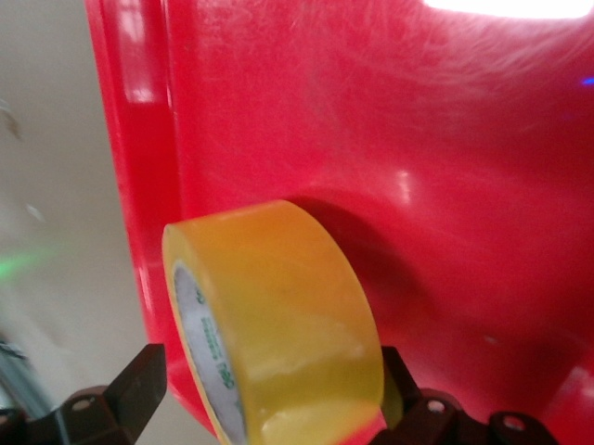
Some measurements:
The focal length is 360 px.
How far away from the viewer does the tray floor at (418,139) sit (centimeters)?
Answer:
Approx. 13 centimeters.
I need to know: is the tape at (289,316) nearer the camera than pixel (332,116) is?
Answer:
Yes.
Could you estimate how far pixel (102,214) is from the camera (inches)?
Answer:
Approx. 13 inches.
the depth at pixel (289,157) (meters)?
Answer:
Approx. 0.17 meters.
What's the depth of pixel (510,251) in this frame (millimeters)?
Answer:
Approx. 123 millimeters.
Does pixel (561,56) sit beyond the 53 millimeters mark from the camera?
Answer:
Yes.
